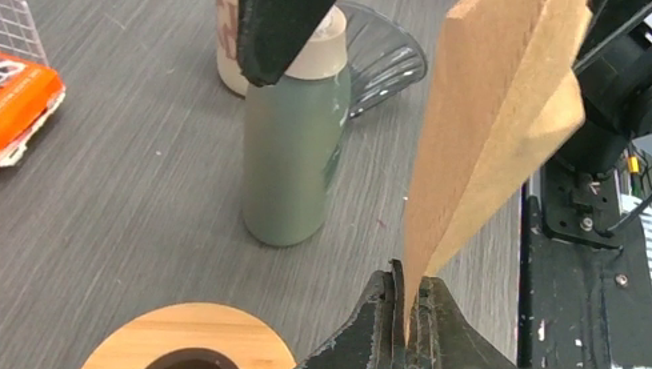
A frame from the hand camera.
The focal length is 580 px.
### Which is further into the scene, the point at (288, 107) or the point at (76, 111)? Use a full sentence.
Depth comparison of the point at (288, 107) and the point at (76, 111): the farther is the point at (76, 111).

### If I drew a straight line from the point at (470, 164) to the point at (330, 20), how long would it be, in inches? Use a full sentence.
The distance separating the point at (470, 164) and the point at (330, 20) is roughly 9.0 in.

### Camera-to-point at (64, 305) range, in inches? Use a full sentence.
The point at (64, 305) lies at roughly 14.8 in from the camera.

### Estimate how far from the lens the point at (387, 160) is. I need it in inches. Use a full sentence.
The point at (387, 160) appears at a camera distance of 19.3 in.

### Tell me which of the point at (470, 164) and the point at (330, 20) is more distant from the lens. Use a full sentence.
Of the two, the point at (470, 164) and the point at (330, 20), the farther is the point at (330, 20).

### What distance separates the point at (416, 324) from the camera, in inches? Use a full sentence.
The point at (416, 324) lies at roughly 4.0 in from the camera.

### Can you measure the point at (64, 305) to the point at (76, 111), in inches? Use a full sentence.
In the real scene, the point at (64, 305) and the point at (76, 111) are separated by 6.7 in, point to point.

